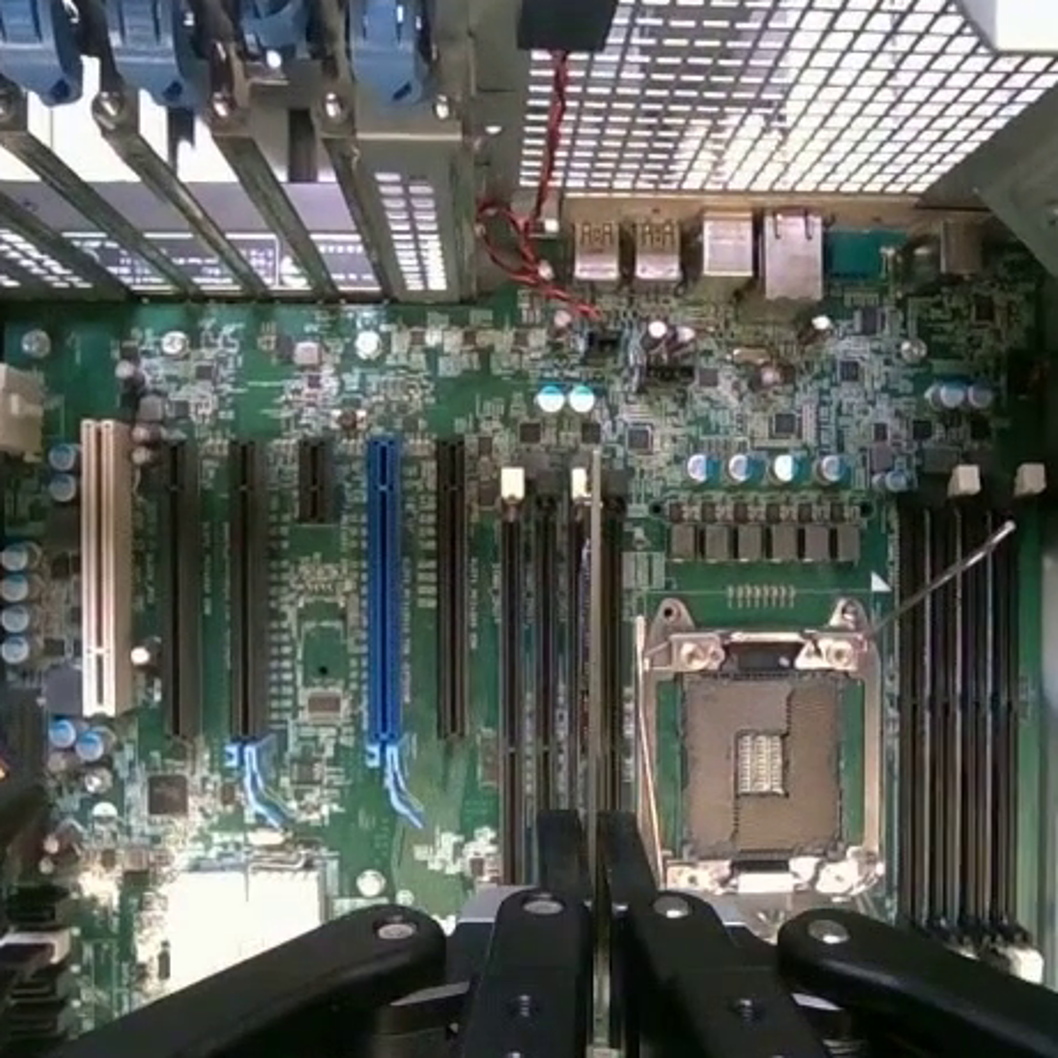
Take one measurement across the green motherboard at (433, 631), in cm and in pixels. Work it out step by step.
Physical span ≈ 31.9 cm
Edge pixels: (9, 671), (1035, 575)
Apparent span = √((1035 − 9)² + (671 − 575)²) = 1030 px
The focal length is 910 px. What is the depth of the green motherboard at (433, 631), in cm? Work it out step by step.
Depth = focal length × physical span ÷ apparent span = 910 × 31.9 ÷ 1030 = 28.2 cm
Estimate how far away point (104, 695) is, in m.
0.259
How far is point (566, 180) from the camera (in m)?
0.234
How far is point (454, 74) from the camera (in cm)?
16.3
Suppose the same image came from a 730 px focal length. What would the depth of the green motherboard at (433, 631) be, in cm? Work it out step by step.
Depth = focal length × physical span ÷ apparent span = 730 × 31.9 ÷ 1030 = 22.6 cm
